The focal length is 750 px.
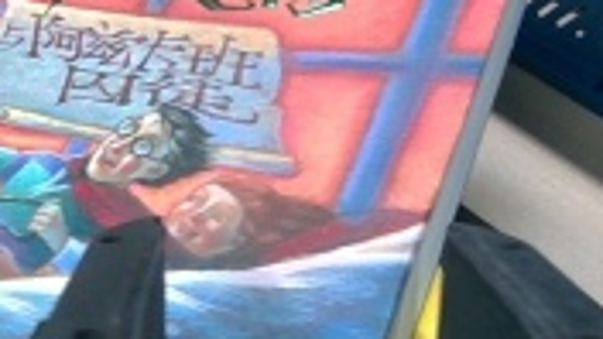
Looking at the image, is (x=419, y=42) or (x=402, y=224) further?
(x=419, y=42)

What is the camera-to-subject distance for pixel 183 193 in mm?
107

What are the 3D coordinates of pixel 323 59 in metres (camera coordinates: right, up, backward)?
(0.003, 0.018, -0.124)

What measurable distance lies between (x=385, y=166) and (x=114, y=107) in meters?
0.054

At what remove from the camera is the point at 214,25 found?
14.2 cm

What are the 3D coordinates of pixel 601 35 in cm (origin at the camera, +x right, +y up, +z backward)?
(7.8, 3.5, -20.6)

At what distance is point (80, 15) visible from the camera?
158 millimetres

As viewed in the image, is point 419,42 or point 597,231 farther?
point 597,231

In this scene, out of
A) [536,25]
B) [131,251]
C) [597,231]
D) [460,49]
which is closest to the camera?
[131,251]

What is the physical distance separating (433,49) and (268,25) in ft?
0.107

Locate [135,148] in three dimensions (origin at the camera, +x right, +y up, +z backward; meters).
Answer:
(-0.027, 0.003, -0.120)

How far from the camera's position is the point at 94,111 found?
132 mm

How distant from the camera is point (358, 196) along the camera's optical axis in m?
0.098

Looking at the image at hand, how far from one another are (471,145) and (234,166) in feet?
0.114

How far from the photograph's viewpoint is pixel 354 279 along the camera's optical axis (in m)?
0.090

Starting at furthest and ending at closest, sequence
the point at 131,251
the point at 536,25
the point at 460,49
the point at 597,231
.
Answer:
the point at 536,25 > the point at 597,231 > the point at 460,49 > the point at 131,251

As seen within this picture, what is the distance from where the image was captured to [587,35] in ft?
0.688

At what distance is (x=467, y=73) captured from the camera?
0.368ft

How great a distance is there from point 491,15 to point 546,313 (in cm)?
5.8

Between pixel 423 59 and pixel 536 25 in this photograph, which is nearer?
pixel 423 59

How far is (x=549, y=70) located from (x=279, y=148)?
0.136 meters

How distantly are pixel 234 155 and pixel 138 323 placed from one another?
4.2 cm

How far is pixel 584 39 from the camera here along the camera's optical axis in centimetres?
21.1
